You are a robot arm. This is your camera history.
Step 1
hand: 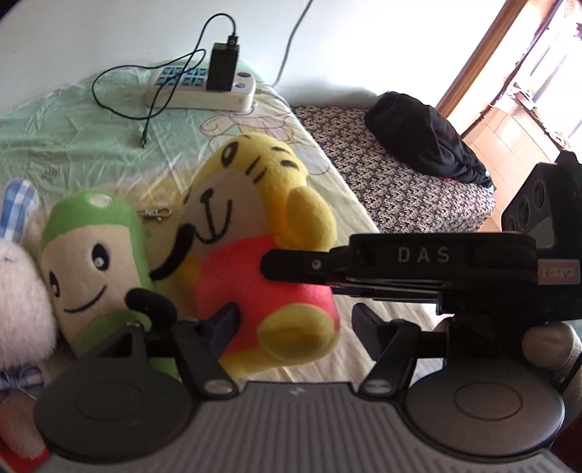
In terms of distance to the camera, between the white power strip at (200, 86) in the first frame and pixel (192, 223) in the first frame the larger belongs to the white power strip at (200, 86) in the first frame.
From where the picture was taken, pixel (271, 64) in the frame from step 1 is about 0.528 m away.
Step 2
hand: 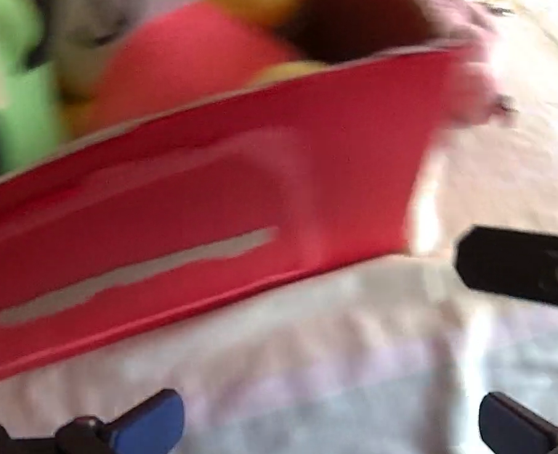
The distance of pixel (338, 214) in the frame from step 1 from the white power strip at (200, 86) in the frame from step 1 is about 0.264 m.
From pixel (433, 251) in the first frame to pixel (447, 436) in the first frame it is 0.064 m.
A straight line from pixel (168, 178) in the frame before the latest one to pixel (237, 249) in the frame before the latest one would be 0.171 m long.
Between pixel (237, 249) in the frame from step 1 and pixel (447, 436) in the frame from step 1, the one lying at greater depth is pixel (237, 249) in the frame from step 1.
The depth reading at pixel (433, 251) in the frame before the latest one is 0.088 m.
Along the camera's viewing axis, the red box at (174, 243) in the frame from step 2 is 0.161 m out.
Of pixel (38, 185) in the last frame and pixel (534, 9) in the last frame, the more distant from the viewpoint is pixel (534, 9) in the last frame.
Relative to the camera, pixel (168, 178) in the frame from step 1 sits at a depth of 0.264 m.
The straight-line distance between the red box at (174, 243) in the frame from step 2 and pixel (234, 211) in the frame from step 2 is 0.025 m.
